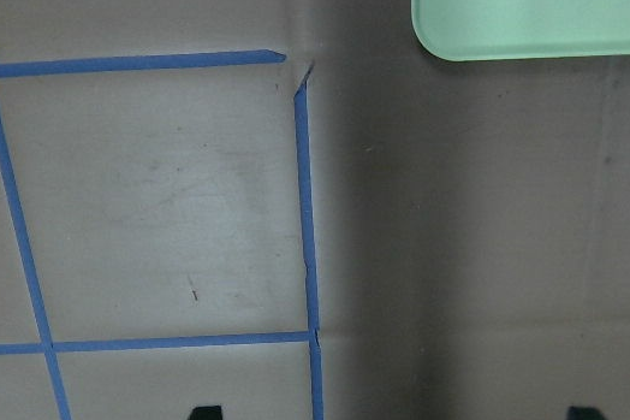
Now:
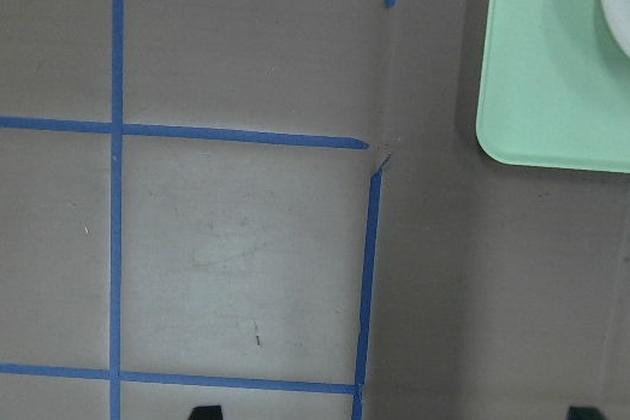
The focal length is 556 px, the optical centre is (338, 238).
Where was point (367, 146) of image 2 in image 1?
[283, 57]
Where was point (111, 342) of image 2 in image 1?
[35, 314]
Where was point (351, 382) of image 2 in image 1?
[305, 328]
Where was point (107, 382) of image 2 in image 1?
[42, 355]
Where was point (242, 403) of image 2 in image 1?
[189, 363]
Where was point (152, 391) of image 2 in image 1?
[91, 360]
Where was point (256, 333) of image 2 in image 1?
[192, 288]
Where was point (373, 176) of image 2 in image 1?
[296, 94]
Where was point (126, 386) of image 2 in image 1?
[64, 358]
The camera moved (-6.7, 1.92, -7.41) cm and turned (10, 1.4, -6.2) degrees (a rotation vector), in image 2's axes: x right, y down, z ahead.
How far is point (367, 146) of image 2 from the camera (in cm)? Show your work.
Match in image 1: (283, 57)
Lens distortion: small
Corrected for the turn = (283, 57) rotated by (-10, -1.4, 6.2) degrees = (286, 154)
Shift in x = 286 - 367 = -81 px
Pixels from centre = 286 - 338 = -52 px
Depth = (focal length * move right - pixels from centre * move ahead) / shift = (556 * (-6.7) - (-52) * (-7.41)) / (-81) = (-3725.2 - 385.32) / (-81) = -4110.52 / (-81) = 50.7 cm
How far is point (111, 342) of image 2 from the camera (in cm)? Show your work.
Match in image 1: (35, 314)
Lens distortion: small
Corrected for the turn = (35, 314) rotated by (-10, -1.4, 6.2) degrees = (-6, 382)
Shift in x = -6 - 111 = -117 px
Pixels from centre = -6 - 338 = -344 px
Depth = (focal length * move right - pixels from centre * move ahead) / shift = (556 * (-6.7) - (-344) * (-7.41)) / (-117) = (-3725.2 - 2549.04) / (-117) = -6274.24 / (-117) = 53.6 cm
